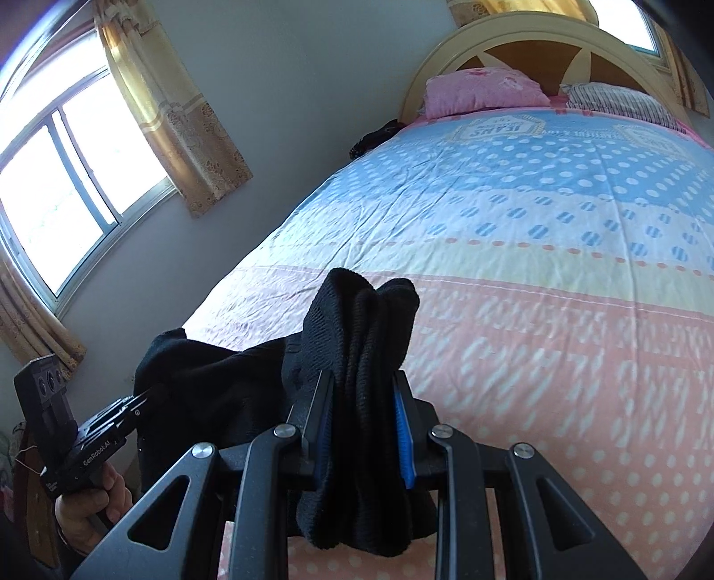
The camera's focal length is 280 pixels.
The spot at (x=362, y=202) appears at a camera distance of 22 inches.
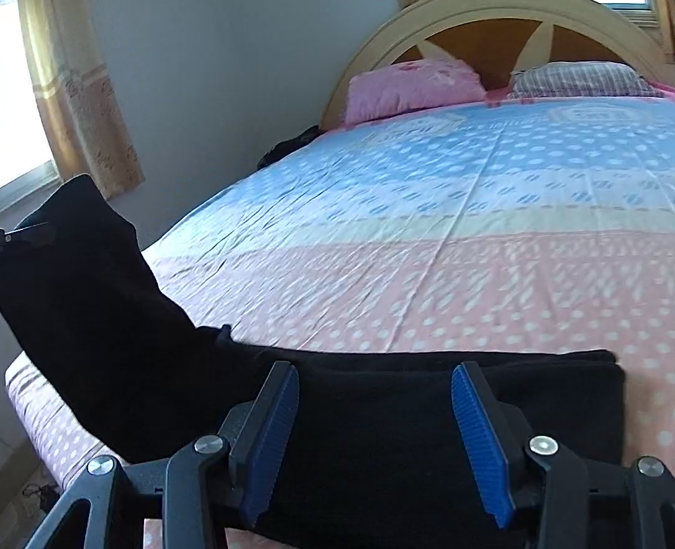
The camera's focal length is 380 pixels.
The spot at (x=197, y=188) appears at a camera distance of 73 inches.
